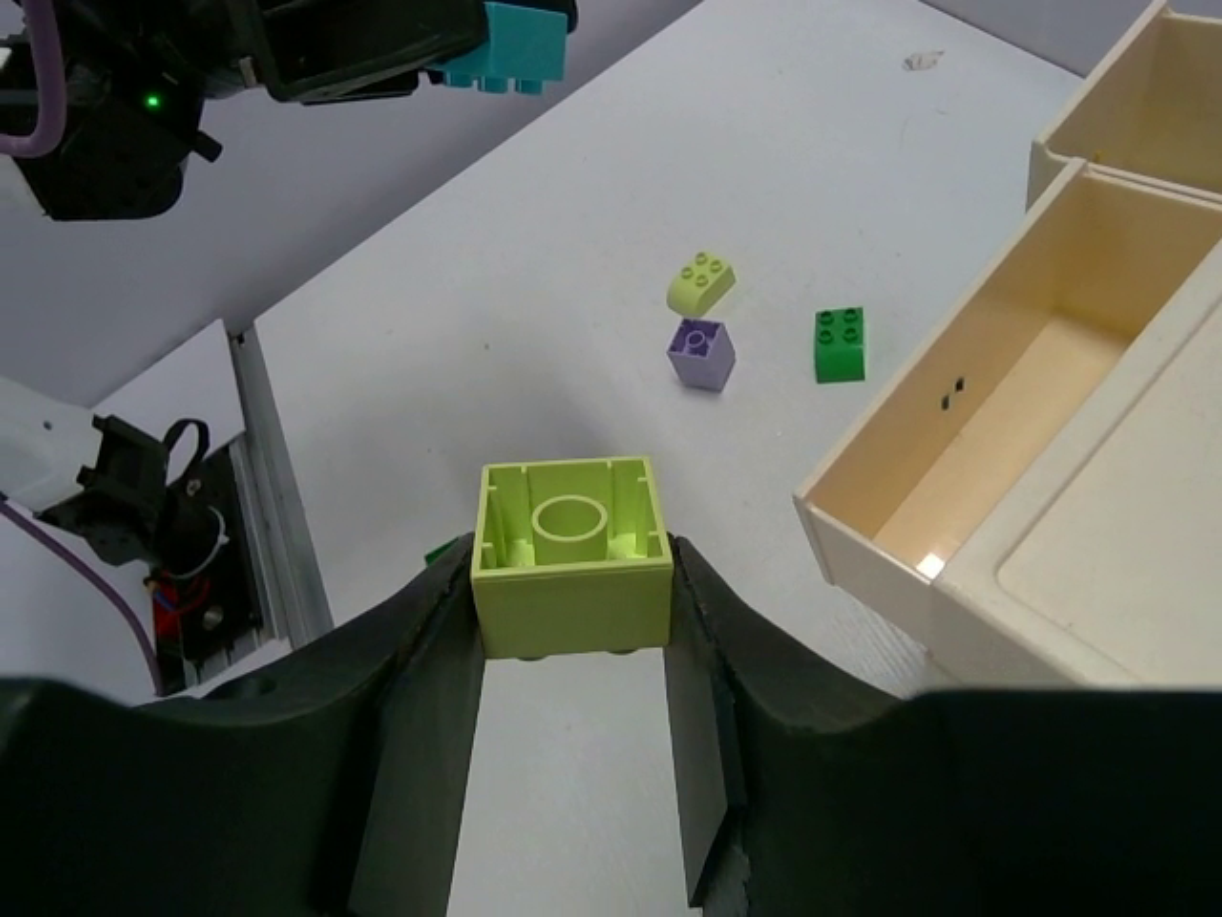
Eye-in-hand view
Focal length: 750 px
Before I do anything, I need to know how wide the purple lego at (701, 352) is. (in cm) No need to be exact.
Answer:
5 cm
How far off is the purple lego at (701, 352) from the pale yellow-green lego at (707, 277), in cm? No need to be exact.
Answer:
8 cm
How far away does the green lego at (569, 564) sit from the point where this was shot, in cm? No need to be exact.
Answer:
12 cm
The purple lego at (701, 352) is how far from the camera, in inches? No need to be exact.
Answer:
20 in
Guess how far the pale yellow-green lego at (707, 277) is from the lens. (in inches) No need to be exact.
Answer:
22 in
